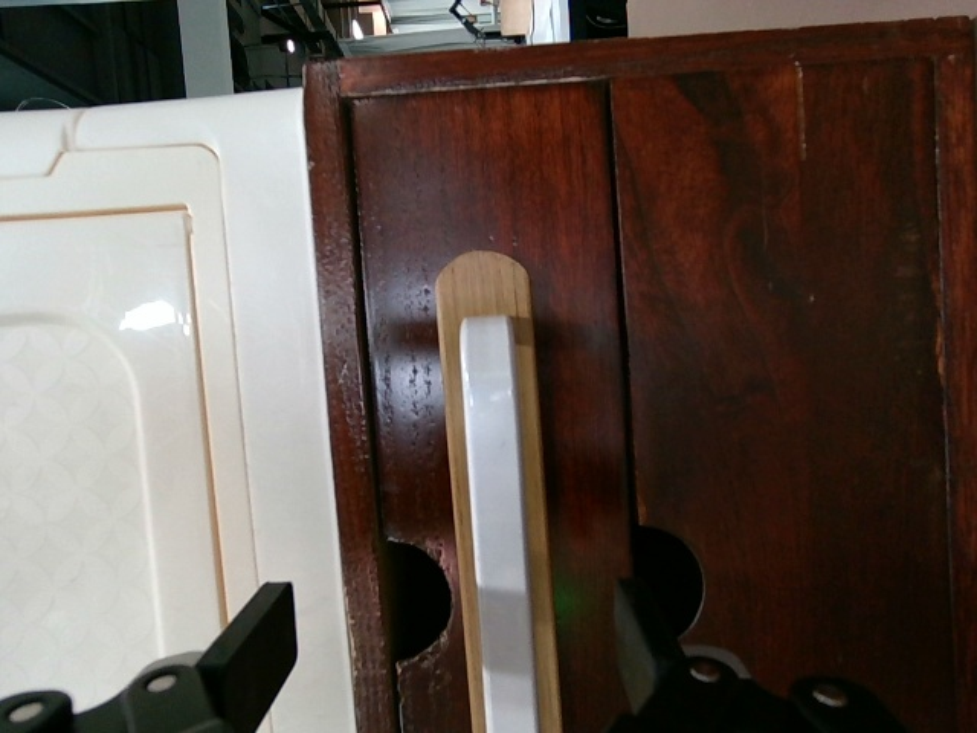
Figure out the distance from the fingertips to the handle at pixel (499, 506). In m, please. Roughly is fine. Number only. 0.02
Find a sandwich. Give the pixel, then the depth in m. Not visible
